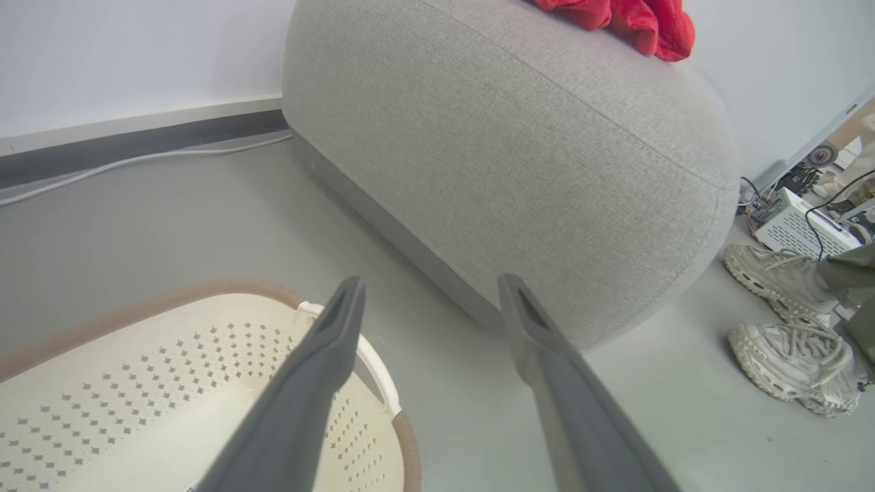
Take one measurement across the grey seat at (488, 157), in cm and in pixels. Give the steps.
Actual size: about 53.7 cm
Endpoints: (282, 81), (722, 245)
Size in the image = sqrt((722 - 282)^2 + (245 - 81)^2) = 470 px
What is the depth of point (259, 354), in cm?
30.1
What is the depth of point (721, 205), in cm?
26.9
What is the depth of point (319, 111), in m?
0.421
